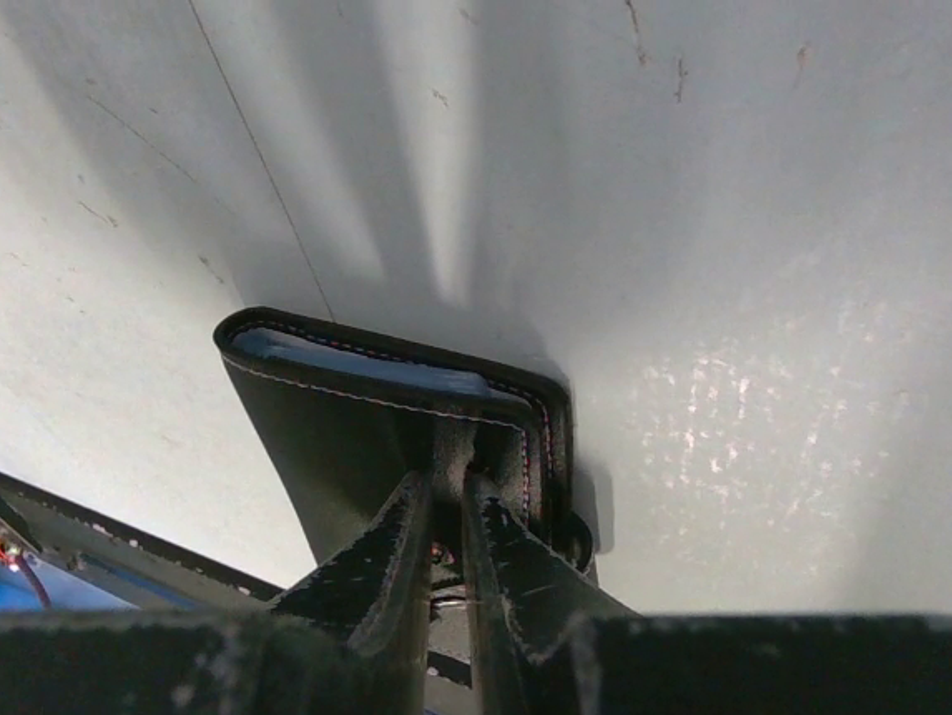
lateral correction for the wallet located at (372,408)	left
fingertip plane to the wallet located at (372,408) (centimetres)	0.9
